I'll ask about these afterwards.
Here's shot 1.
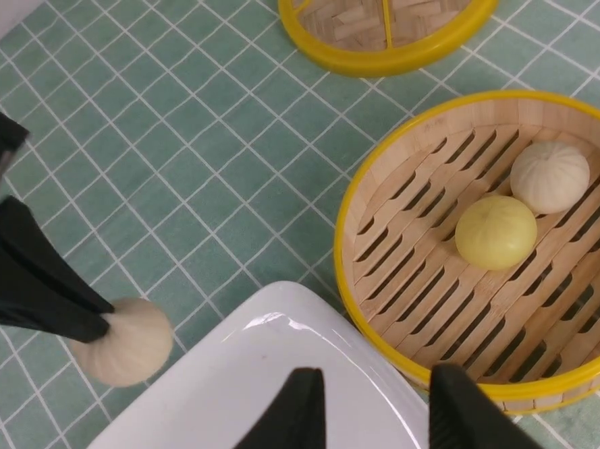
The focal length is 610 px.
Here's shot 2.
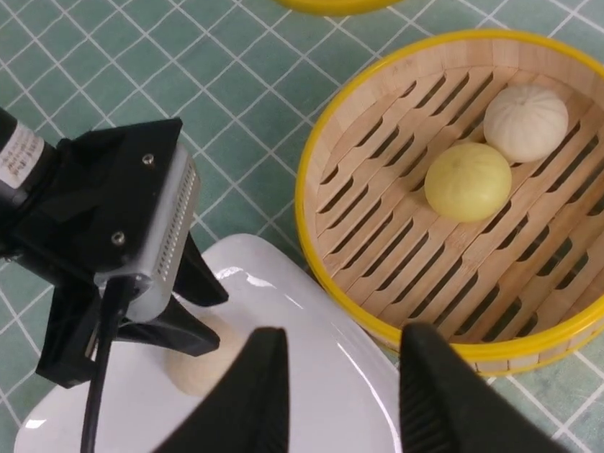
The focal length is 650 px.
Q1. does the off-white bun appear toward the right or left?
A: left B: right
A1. B: right

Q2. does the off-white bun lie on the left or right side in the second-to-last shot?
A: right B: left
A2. A: right

